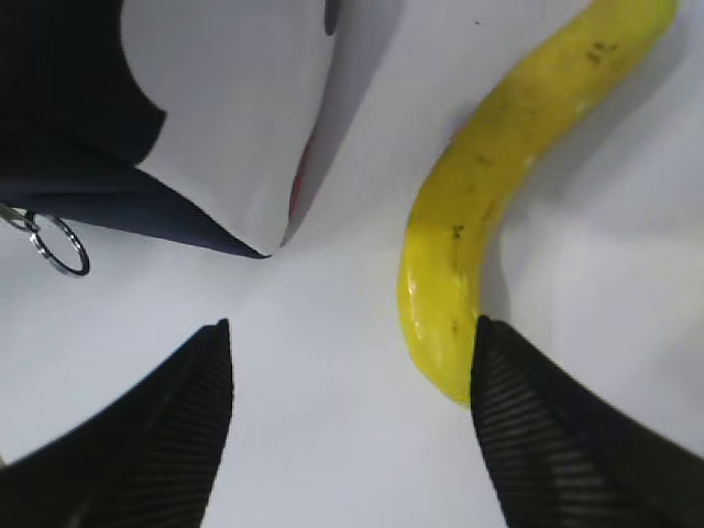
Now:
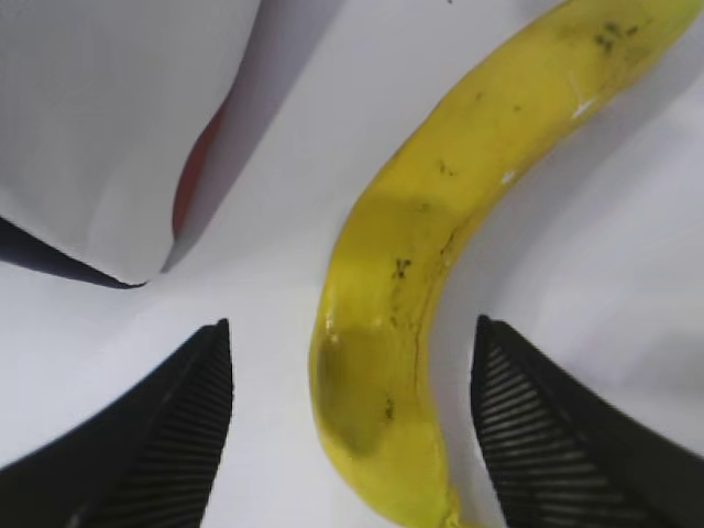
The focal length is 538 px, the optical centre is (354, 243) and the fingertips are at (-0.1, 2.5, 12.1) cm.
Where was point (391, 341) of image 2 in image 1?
[453, 281]
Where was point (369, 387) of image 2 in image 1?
[439, 313]
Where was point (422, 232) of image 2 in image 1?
[471, 205]
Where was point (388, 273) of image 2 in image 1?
[448, 235]
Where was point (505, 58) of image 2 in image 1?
[523, 76]
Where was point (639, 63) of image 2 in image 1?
[622, 68]
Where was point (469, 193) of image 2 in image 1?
[501, 175]
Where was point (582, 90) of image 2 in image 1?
[579, 95]
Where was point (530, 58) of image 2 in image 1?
[541, 75]
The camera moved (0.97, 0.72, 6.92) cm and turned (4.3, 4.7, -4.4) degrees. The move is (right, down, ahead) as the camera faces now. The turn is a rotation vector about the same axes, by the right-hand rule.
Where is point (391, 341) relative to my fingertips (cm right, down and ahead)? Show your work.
Same point in image 1: (453, 281)
Lens distortion: small
Corrected for the turn = (453, 281) rotated by (-4.3, -4.7, 4.4) degrees = (404, 327)
Parallax in y = 327 - 341 = -14 px
Pixels from centre = 327 - 243 = 84 px
Depth = (focal length · move down - pixels from centre · move ahead) / parallax = (538 · 0.72 - 84 · 6.92) / (-14) = (387.36 - 581.28) / (-14) = -193.92 / (-14) = 13.9 cm
Right of the camera = (x - centre x) · depth / focal length = (391 - 354) · 13.9 / 538 = 1.0 cm
Down from the camera = (y - centre y) · depth / focal length = (341 - 243) · 13.9 / 538 = 2.5 cm
From the fingertips = (right, down, depth) - fingertips = (1.0, 2.5, 13.9) - (-0.1, 2.5, 12.1) = (1.1, 0.0, 1.8) cm
Between the fingers? no
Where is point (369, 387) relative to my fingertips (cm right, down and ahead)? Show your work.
Same point in image 1: (439, 313)
Lens distortion: small
Corrected for the turn = (439, 313) rotated by (-4.3, -4.7, 4.4) degrees = (388, 358)
Parallax in y = 358 - 387 = -29 px
Pixels from centre = 358 - 243 = 115 px
Depth = (focal length · move down - pixels from centre · move ahead) / parallax = (538 · 0.72 - 115 · 6.92) / (-29) = (387.36 - 795.8) / (-29) = -408.44 / (-29) = 14.1 cm
Right of the camera = (x - centre x) · depth / focal length = (369 - 354) · 14.1 / 538 = 0.4 cm
Down from the camera = (y - centre y) · depth / focal length = (387 - 243) · 14.1 / 538 = 3.8 cm
From the fingertips = (right, down, depth) - fingertips = (0.4, 3.8, 14.1) - (-0.1, 2.5, 12.1) = (0.5, 1.3, 2.0) cm
Between the fingers? no
